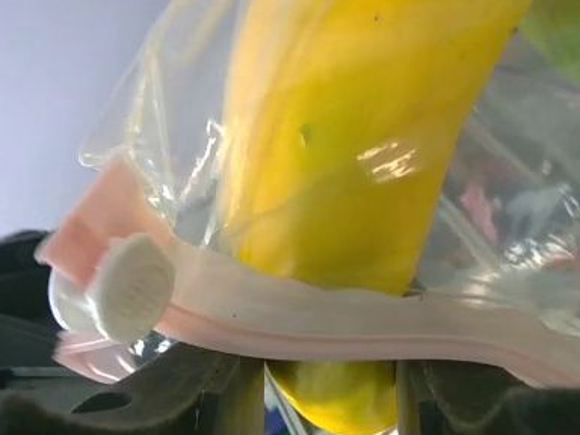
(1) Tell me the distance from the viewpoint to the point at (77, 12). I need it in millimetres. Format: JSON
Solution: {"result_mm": 604}
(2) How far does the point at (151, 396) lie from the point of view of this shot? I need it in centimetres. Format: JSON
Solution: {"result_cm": 7.5}
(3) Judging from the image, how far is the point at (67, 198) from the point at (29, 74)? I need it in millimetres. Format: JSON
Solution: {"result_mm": 174}
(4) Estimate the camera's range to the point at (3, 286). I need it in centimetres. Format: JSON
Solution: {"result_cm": 21.7}
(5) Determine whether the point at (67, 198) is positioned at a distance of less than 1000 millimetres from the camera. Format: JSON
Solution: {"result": true}
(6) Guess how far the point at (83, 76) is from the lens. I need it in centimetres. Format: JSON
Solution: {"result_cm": 65.2}
